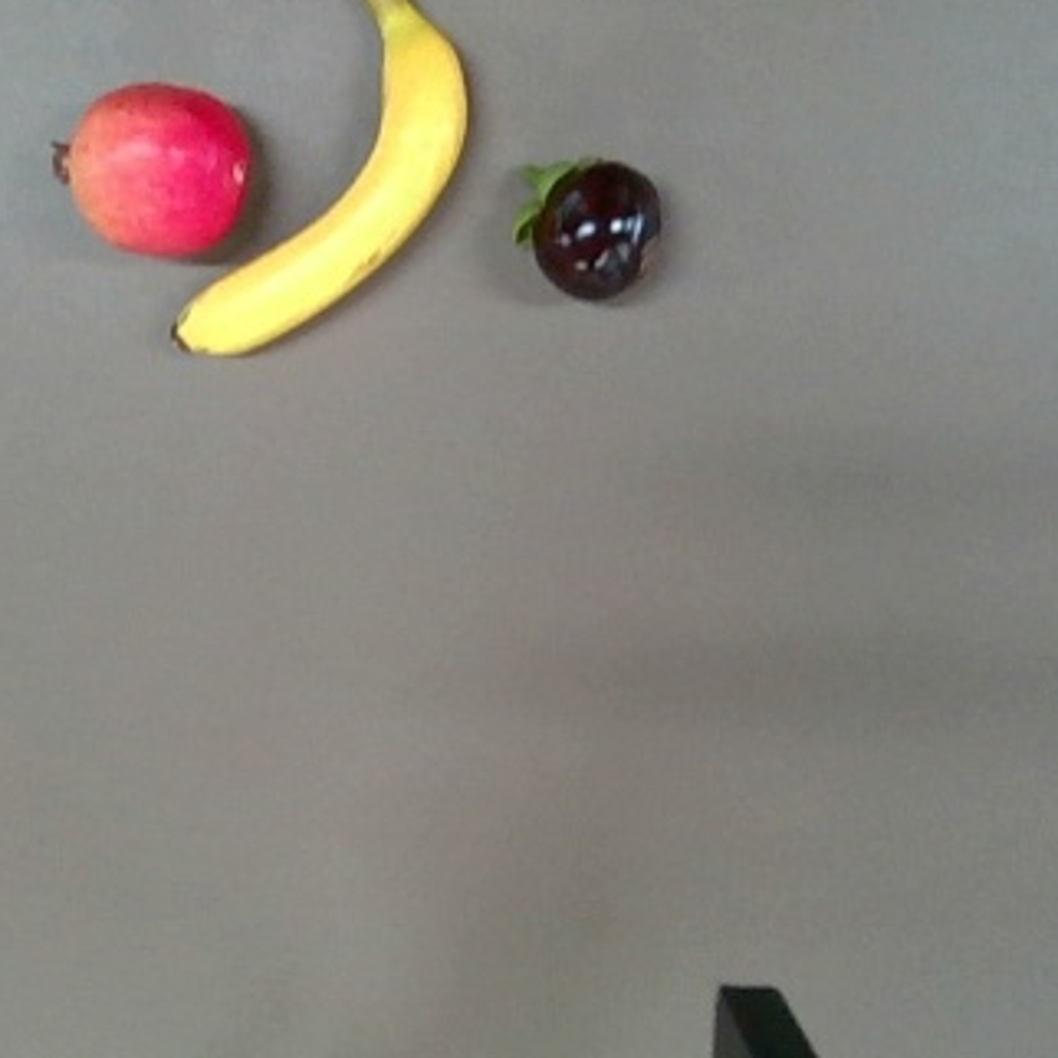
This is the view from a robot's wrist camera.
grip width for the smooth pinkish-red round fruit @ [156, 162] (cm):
9
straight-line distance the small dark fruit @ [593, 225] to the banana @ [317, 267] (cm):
13
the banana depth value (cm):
58
